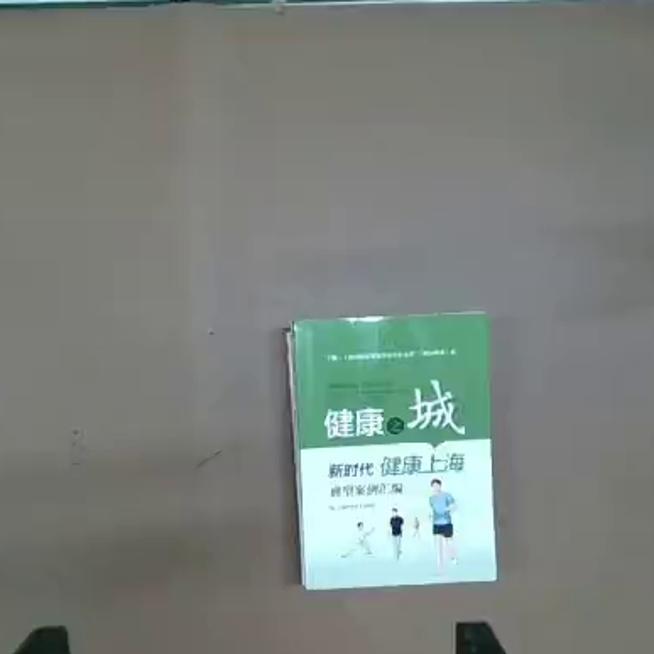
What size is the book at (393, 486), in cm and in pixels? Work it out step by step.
Real span ~ 23.7 cm
Edges: (387, 316), (398, 584)
Span in the image = sqrt((398 - 387)**2 + (584 - 316)**2) = 268 px
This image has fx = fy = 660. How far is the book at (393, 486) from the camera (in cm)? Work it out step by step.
Depth = focal length * real span / span in the image = 660 * 23.7 / 268 = 58.4 cm
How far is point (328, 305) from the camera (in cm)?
61.5
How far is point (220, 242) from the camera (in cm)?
60.9
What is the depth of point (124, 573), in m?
0.613
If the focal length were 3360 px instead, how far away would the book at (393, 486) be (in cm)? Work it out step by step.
Depth = focal length * real span / span in the image = 3360 * 23.7 / 268 = 297.1 cm
